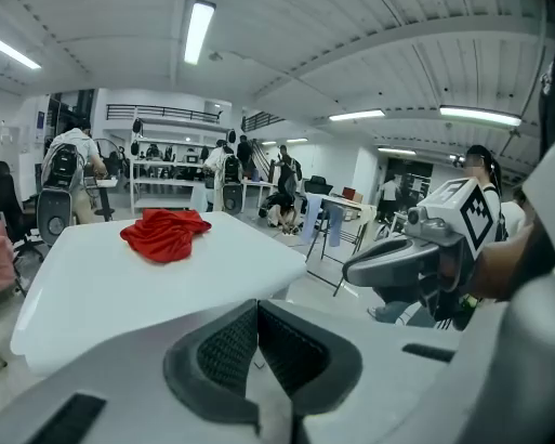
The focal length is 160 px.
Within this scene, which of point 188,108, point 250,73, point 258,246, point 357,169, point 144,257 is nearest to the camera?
point 144,257

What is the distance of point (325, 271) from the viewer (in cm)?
205.0

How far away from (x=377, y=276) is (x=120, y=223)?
84.2 centimetres

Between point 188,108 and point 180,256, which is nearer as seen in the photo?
point 180,256

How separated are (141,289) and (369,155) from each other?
21.570 feet

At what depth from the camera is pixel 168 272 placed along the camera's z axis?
351 millimetres

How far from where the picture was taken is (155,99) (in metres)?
5.458

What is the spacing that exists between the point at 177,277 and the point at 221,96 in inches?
169.54

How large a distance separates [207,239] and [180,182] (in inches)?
113.35

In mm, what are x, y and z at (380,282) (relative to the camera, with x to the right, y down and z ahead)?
(112, 64, 160)

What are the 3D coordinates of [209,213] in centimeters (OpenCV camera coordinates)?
(-37.3, -4.5, 84.7)

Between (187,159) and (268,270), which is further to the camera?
(187,159)

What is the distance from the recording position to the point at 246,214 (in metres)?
3.716

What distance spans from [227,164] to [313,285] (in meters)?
1.818

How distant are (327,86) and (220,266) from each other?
3596 millimetres

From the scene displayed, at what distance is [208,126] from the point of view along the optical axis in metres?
2.817

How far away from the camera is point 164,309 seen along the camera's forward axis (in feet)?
0.827

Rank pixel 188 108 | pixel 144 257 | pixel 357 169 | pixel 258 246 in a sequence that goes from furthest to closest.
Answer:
pixel 188 108 → pixel 357 169 → pixel 258 246 → pixel 144 257

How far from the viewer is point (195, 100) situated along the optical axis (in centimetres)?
655.0

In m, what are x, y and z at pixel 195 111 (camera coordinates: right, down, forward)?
(-4.099, -5.827, 6.824)

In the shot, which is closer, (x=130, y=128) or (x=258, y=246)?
(x=258, y=246)

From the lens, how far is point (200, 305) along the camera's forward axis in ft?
0.949

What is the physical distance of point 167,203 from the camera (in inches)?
113.70
